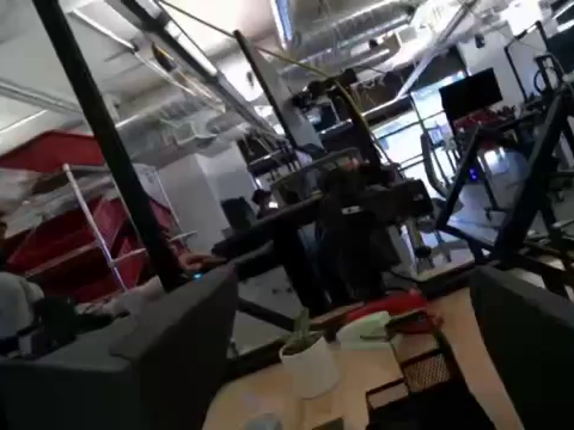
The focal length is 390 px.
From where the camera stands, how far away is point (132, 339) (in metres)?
0.065

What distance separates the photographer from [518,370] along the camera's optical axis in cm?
8.0

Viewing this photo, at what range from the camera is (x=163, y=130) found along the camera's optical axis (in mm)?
3519

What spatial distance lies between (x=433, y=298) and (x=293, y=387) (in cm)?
30.6

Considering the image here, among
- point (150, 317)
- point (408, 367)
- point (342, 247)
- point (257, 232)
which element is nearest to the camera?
point (150, 317)

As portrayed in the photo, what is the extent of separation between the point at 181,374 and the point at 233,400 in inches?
25.75

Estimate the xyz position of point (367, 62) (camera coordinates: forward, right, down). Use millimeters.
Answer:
(3926, 827, -1555)

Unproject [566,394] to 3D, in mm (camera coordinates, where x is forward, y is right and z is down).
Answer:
(67, 51, 33)

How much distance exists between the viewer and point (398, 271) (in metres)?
0.785

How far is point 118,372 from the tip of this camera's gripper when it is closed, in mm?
67

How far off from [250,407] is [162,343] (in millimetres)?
613

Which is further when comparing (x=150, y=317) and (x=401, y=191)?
(x=401, y=191)

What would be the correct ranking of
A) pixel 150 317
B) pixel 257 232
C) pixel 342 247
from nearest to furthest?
pixel 150 317 < pixel 342 247 < pixel 257 232

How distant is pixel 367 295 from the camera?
761 millimetres

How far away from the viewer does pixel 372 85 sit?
394.5cm

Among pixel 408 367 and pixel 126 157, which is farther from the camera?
pixel 126 157

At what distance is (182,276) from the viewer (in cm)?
77.4

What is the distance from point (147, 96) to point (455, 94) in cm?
259.4

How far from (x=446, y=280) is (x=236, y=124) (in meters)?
3.226

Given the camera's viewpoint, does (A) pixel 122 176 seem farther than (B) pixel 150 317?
Yes

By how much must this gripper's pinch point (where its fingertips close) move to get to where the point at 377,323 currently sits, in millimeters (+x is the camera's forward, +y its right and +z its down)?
(530, 133, 161)

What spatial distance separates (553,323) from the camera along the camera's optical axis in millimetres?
70

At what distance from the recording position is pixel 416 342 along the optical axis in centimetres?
58.0

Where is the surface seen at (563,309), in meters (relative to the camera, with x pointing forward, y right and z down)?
(0.075, 0.056, 0.019)

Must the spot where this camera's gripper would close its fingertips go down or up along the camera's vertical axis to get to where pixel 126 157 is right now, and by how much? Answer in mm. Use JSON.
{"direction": "up", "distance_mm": 131}

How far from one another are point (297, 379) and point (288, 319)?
201 mm

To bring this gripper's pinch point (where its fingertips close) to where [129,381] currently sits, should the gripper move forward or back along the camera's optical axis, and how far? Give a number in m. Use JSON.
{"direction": "back", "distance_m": 0.051}
